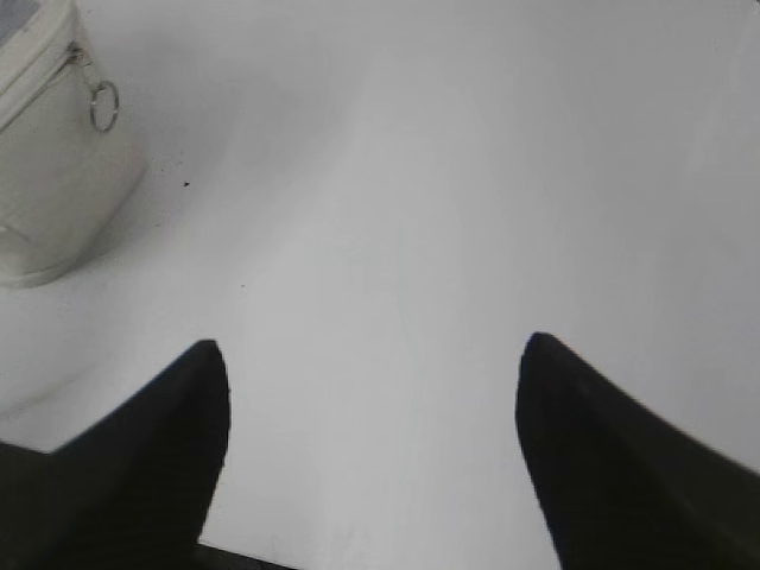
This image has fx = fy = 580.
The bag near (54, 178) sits 260 mm from the gripper's fingertips.
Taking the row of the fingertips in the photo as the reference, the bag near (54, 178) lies above it.
